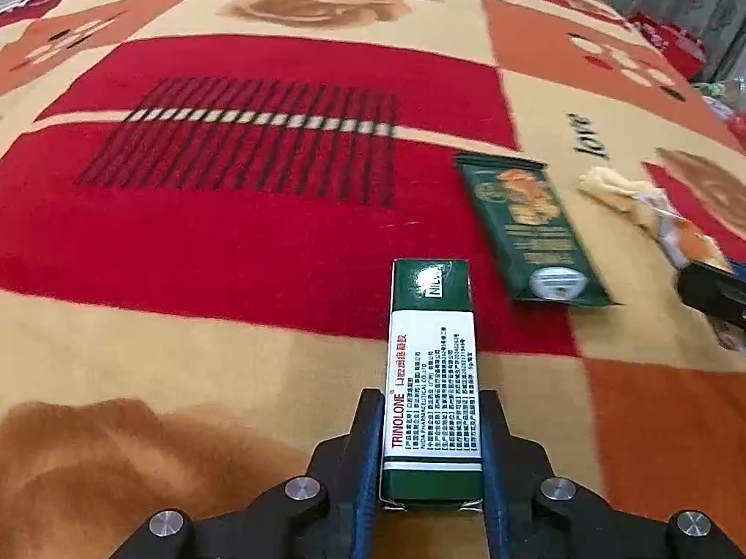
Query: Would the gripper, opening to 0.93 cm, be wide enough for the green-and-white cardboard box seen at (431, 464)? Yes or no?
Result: no
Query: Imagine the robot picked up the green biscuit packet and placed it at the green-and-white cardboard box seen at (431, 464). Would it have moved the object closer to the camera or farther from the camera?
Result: closer
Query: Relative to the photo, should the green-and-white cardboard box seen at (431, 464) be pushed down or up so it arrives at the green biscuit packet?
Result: up
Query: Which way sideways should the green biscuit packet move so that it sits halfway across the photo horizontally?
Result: left
